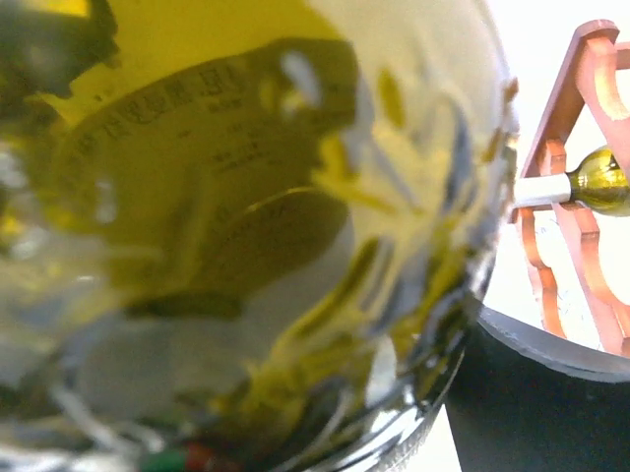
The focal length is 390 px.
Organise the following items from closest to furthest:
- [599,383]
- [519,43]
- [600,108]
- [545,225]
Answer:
[599,383], [600,108], [545,225], [519,43]

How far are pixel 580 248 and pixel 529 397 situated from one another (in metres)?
0.336

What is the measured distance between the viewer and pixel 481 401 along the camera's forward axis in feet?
0.310

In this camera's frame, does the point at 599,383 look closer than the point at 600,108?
Yes

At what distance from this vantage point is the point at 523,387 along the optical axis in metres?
0.075

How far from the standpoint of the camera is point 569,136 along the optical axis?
15.65 inches

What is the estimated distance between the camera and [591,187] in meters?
0.356

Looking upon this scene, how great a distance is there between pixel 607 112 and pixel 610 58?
5.0 centimetres

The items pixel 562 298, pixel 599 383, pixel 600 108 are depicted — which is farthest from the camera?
pixel 562 298

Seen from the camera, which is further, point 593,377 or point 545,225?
point 545,225

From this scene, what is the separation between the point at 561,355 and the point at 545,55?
65.0 centimetres

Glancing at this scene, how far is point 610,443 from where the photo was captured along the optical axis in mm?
56

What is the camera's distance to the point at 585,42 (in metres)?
0.319

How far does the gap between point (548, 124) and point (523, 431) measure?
1.310 ft

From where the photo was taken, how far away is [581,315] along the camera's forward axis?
448mm

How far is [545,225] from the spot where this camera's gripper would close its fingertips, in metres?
0.475

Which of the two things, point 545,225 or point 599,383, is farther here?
point 545,225

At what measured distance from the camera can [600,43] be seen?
31.1 cm

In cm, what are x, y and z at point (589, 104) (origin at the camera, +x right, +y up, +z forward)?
(22.5, 11.3, 31.7)

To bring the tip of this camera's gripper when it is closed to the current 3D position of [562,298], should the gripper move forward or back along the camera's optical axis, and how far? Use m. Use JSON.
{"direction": "forward", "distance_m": 0.312}

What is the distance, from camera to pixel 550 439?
6.7 centimetres

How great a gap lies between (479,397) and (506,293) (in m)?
0.430

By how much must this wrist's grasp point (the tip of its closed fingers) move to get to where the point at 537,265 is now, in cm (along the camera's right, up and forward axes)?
(27.1, -1.1, 32.2)

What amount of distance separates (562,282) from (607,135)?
0.777 feet

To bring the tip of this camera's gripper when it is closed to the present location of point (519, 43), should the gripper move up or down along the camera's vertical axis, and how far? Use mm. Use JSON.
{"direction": "up", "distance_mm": 307}

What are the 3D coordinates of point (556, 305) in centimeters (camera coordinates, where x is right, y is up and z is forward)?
(27.6, -7.6, 44.4)

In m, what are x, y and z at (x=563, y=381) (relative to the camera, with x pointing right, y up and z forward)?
(0.040, -0.023, 0.062)
